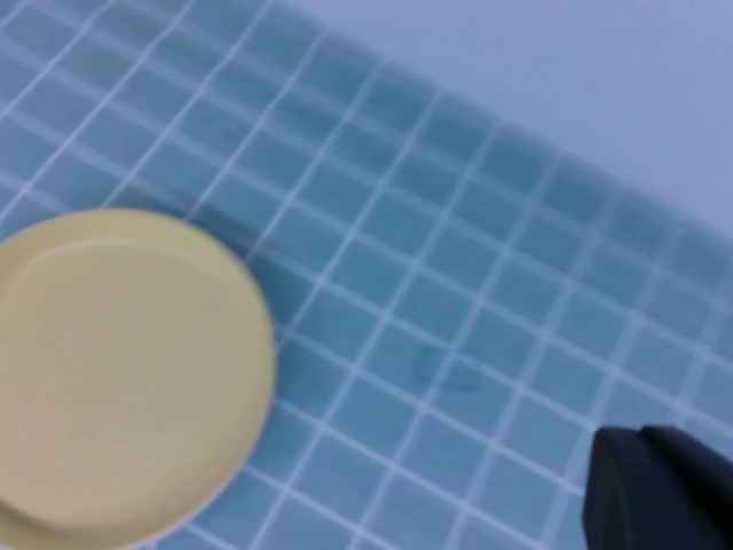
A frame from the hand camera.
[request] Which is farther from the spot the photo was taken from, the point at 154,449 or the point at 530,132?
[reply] the point at 530,132
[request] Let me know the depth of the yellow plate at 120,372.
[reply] about 405 millimeters
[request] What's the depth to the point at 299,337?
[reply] about 439 millimeters
